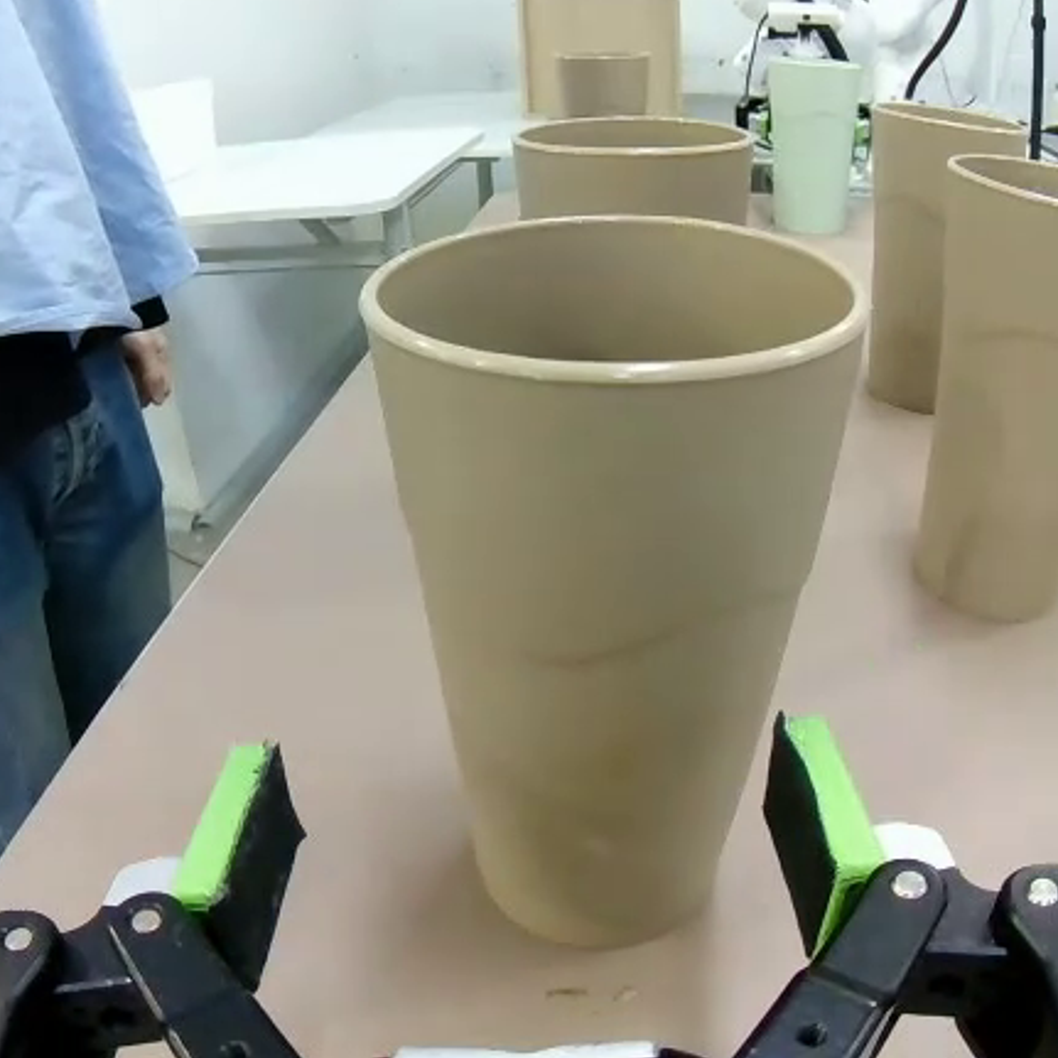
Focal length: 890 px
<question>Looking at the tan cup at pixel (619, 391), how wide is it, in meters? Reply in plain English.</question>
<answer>Edge to edge, the tan cup at pixel (619, 391) spans 0.073 meters.</answer>
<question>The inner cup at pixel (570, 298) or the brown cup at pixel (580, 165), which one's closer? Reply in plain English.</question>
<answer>Comparing the brown cup at pixel (580, 165) with the inner cup at pixel (570, 298), the nearer to the camera is the inner cup.</answer>
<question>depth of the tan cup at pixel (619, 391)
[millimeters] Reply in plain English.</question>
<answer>The camera sees the tan cup at pixel (619, 391) at a depth of 117 millimeters.</answer>
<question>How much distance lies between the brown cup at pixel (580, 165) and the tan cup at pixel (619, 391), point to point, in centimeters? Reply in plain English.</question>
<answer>The vector from the brown cup at pixel (580, 165) to the tan cup at pixel (619, 391) has a length of 18.5 centimeters.</answer>
